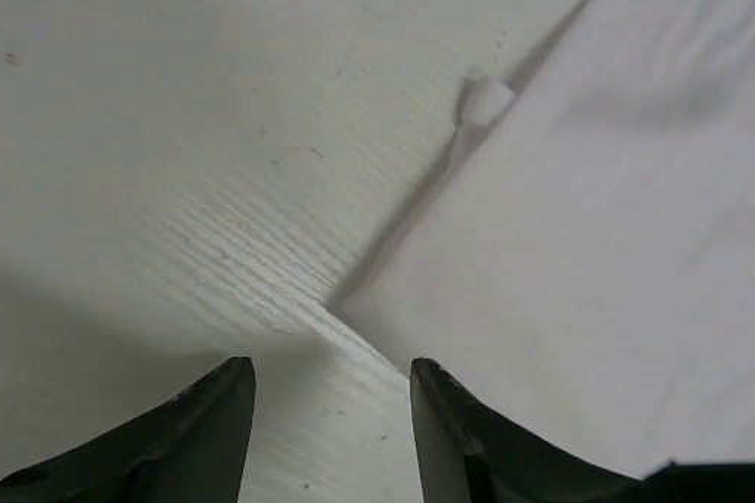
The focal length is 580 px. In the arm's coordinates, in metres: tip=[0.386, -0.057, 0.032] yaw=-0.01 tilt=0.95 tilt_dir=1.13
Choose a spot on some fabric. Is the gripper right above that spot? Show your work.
Fabric: pixel (615, 270)
Spot straight below the gripper: (297, 362)
Error right in the image ≈ 0.136 m
Error up in the image ≈ 0.026 m
Image right, in the arm's axes = (cos(yaw), sin(yaw)) = (cos(-0.01), sin(-0.01)) = (1.000, -0.010)
Image up, in the arm's axes = (-sin(yaw), cos(yaw)) = (0.010, 1.000)
Move = error right * image right + error up * image up = 0.136 * (1.000, -0.010) + 0.026 * (0.010, 1.000) = (0.136, 0.025) m
New position = tip + move = (0.386, -0.057) + (0.136, 0.025) = (0.522, -0.032) m
Distance to move = sqrt(0.136^2 + 0.025^2) = 0.138 m
Lined up (within 0.02 m)? 0.138 >= 0.02, so no
